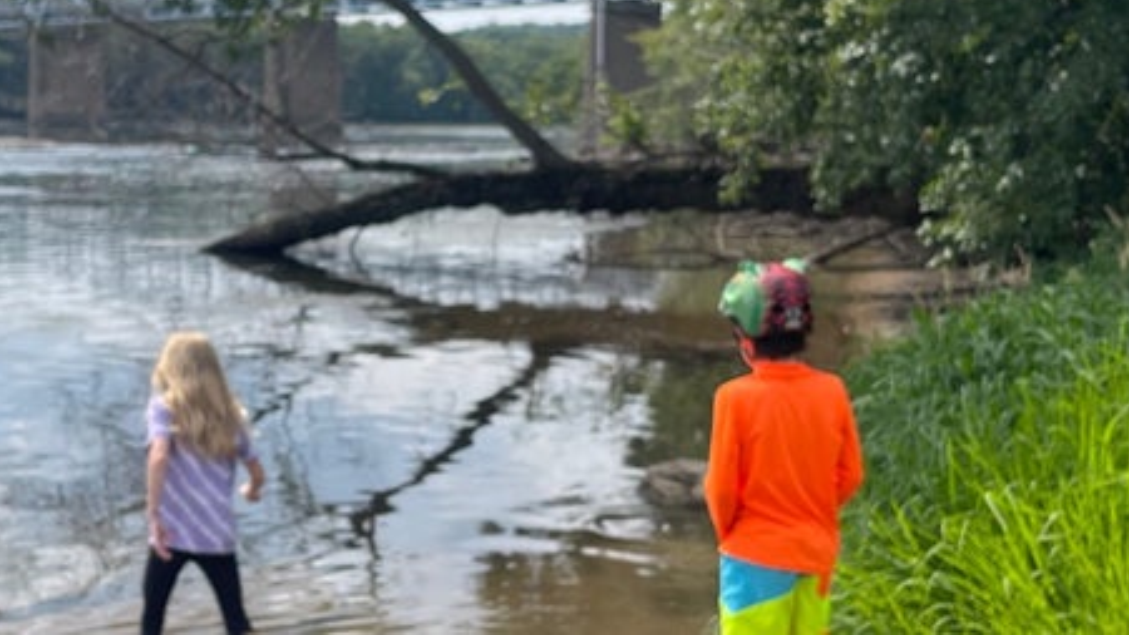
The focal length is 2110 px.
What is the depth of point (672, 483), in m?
12.28
